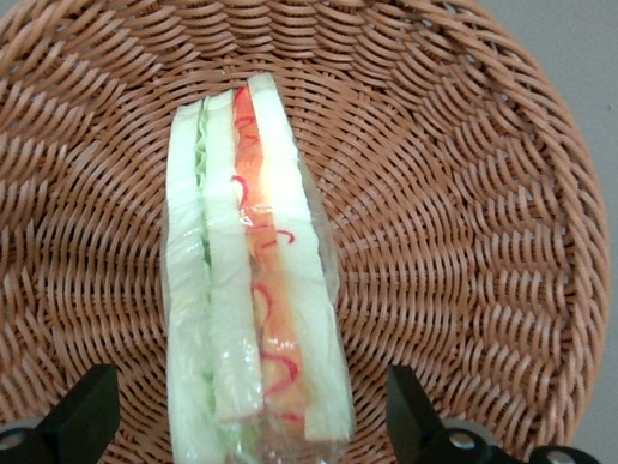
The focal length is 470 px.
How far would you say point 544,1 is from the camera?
0.242m

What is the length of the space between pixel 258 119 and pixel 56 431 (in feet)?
0.371

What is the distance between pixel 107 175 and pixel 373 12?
14.1 cm

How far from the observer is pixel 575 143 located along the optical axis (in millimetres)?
189

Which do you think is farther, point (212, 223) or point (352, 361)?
point (352, 361)

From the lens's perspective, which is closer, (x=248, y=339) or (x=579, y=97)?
(x=248, y=339)

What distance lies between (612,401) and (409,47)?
22.7 centimetres

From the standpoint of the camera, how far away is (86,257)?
225 mm

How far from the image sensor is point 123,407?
230 mm

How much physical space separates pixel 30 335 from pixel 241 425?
15.8 cm

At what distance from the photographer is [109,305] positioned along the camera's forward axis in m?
0.226

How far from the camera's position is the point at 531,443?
20.4 centimetres

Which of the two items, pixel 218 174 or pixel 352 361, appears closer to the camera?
pixel 218 174

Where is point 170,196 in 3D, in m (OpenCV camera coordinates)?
(-0.046, -0.012, 0.153)

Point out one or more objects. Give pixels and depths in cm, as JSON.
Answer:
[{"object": "sandwich", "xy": [252, 291], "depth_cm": 13.1}]

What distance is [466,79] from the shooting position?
19.4 cm

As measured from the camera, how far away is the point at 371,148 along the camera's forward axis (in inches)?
8.93

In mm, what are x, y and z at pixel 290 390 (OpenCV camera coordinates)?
(-5, 41, 121)
